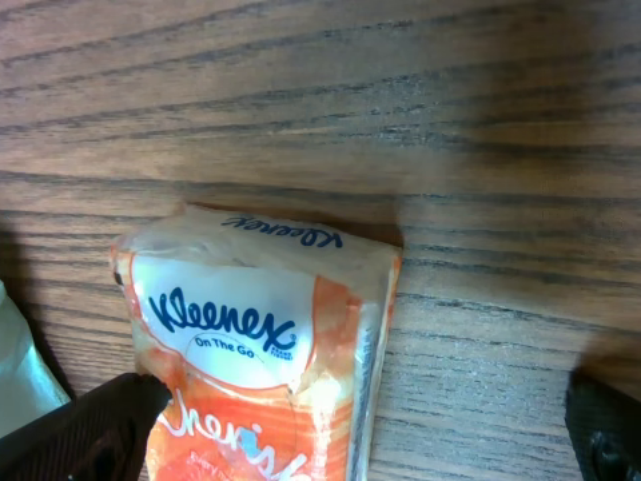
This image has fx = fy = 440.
Prompt: How far left or right of the fingertips is the packet at (x=258, y=293)? Report lengths in metres.
Response: Left: 0.018 m

Prompt: i need the depth for the packet at (x=258, y=293)
Report lengths in metres.
Response: 0.077 m

